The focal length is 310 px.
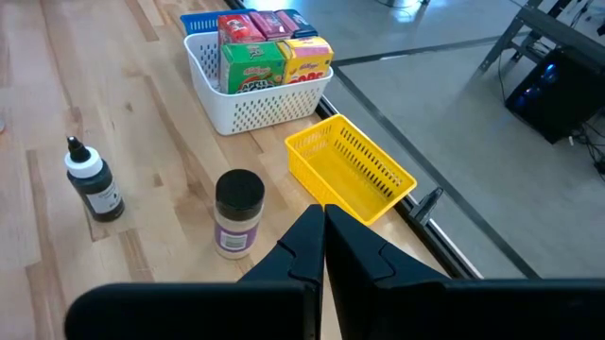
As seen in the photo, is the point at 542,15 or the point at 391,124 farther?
the point at 542,15

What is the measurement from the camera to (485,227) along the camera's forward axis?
61.60 inches

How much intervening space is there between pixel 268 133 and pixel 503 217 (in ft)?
5.386

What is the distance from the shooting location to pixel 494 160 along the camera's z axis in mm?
1917

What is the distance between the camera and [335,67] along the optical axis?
2.195 metres

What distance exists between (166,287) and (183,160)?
0.408 m

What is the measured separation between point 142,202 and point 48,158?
0.133 meters

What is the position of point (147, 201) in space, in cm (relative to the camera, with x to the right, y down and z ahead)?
(-18.2, 3.9, 36.9)

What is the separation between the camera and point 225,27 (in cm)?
41.7

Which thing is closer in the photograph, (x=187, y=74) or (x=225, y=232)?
(x=225, y=232)

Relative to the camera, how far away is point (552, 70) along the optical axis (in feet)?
6.678

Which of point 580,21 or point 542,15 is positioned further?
point 580,21

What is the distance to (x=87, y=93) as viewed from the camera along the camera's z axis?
1.484 ft

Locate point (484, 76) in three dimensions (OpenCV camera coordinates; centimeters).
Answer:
(154.1, -78.1, 256.3)

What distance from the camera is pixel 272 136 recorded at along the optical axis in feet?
1.566

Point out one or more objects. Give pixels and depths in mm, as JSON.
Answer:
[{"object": "black-capped bottle", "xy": [93, 181], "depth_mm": 286}, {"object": "jar", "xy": [236, 212], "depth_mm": 274}]

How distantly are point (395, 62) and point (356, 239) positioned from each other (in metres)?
2.598

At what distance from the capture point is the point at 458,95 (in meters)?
2.299
